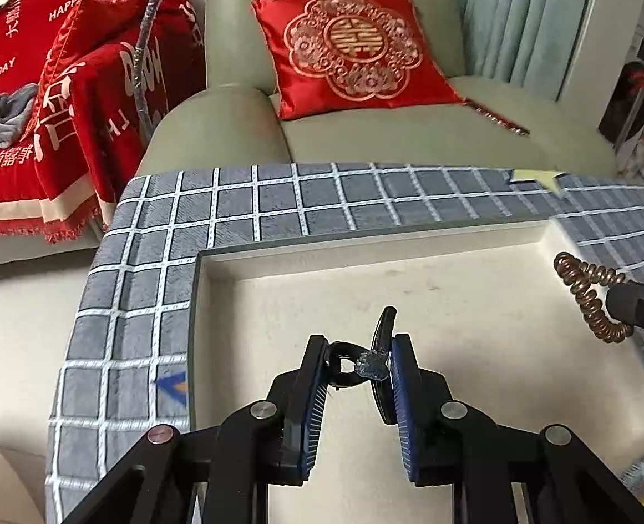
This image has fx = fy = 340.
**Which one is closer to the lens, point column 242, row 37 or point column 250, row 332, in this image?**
point column 250, row 332

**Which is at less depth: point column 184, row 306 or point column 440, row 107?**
point column 184, row 306

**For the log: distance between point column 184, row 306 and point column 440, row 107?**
65.7 centimeters

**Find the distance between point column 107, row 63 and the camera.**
52.3 centimeters

